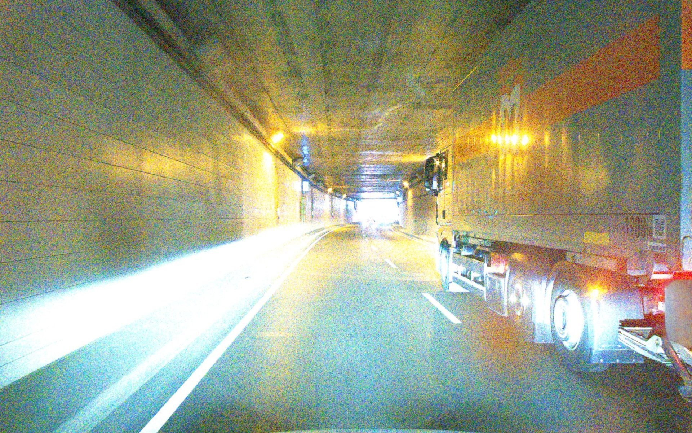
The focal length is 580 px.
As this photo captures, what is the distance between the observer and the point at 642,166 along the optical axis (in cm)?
445

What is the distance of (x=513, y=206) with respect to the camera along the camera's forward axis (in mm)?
7579

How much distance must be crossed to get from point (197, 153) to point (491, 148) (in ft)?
17.4

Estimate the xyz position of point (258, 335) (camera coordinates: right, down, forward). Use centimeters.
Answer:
(-119, 148, 740)

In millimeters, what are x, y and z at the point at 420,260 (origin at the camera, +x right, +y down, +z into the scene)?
(2424, 1583, 20424)

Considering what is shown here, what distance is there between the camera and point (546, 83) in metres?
6.47

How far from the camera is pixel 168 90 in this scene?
8760 millimetres

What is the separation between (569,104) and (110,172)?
4.93 m

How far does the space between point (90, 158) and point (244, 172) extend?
32.8ft

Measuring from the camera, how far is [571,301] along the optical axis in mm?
5901

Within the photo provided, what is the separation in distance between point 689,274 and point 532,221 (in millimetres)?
2416

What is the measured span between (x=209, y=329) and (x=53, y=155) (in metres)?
3.25

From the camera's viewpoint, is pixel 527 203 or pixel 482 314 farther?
pixel 482 314

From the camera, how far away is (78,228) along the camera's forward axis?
5680 millimetres

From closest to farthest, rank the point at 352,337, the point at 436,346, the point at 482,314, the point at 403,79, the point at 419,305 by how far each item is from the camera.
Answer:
the point at 436,346 → the point at 352,337 → the point at 482,314 → the point at 419,305 → the point at 403,79

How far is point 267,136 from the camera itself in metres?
21.4

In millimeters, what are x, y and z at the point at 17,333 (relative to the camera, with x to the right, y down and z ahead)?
(-2625, 901, 4577)

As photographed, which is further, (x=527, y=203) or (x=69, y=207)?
(x=527, y=203)

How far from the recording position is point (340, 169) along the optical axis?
4184 centimetres

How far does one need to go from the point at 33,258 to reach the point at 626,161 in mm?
4935

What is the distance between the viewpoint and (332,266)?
1736 cm

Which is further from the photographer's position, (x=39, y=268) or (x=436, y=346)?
(x=436, y=346)

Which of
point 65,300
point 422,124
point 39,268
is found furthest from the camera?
point 422,124
